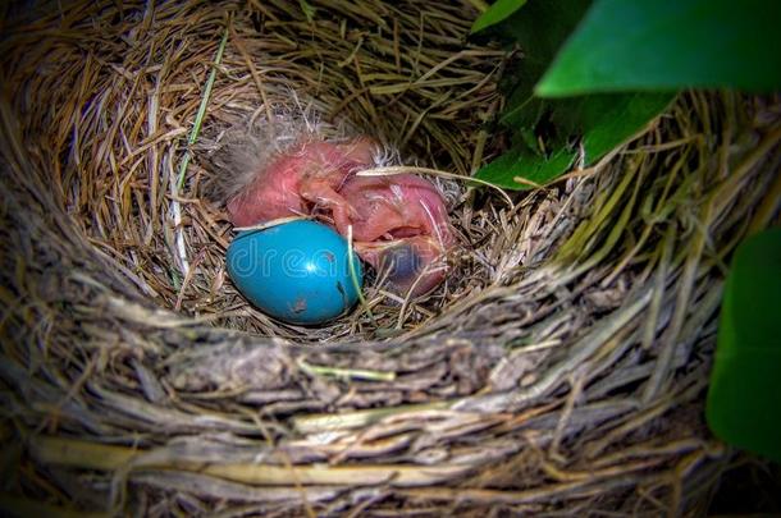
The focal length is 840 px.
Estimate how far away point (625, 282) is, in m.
0.14
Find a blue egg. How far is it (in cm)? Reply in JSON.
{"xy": [295, 271], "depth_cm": 17.6}
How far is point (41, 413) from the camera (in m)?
0.13
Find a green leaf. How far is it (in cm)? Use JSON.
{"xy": [572, 129], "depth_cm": 16.0}
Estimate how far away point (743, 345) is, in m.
0.13
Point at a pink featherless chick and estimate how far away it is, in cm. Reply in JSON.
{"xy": [359, 205], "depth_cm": 19.3}
